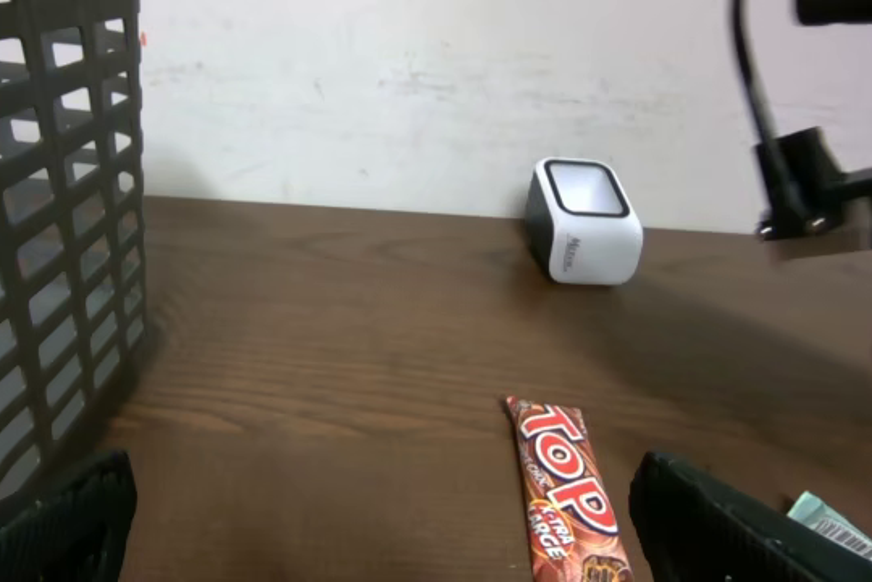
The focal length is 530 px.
Relative to the jaws, the side-to-side position of the candy bar seen at (578, 555) is 9.6 cm right.
The candy bar seen at (578, 555) has a depth from the camera of 25.0 cm.
To point right at the candy bar seen at (578, 555), the image-frame shift for the gripper is down.
